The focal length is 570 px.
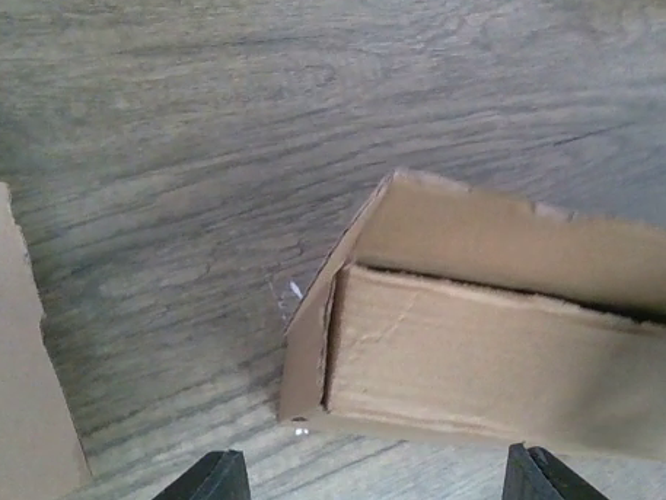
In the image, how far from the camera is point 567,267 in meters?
0.175

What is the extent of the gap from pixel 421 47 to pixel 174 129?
0.157 metres

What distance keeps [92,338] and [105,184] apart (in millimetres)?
72

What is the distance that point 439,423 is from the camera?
0.567 ft

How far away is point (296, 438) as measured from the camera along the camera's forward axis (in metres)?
0.249

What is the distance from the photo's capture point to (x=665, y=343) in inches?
7.73

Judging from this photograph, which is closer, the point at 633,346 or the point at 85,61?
the point at 633,346

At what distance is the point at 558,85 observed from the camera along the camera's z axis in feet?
1.198

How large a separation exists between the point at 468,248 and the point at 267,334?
12.4cm

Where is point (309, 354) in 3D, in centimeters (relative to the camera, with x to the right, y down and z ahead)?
(-0.8, 3.5, 19.3)

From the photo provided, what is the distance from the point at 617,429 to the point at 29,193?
25.7cm

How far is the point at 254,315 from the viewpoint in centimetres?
26.5

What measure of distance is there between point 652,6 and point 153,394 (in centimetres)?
43.7

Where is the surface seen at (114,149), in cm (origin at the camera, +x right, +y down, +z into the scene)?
(-10.2, -4.7, 27.8)

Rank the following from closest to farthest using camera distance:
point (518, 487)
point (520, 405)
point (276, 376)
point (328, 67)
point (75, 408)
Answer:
point (518, 487) → point (520, 405) → point (75, 408) → point (276, 376) → point (328, 67)

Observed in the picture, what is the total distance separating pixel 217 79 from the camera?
0.305 m

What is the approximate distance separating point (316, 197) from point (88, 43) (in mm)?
136

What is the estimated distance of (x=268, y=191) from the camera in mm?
289

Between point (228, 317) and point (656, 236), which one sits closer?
point (656, 236)

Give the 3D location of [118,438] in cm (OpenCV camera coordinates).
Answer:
(-8.6, 7.6, 23.3)

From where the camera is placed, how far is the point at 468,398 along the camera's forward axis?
0.177 m

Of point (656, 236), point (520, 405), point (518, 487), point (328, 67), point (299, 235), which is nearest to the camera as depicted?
point (518, 487)

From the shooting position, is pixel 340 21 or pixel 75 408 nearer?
pixel 75 408
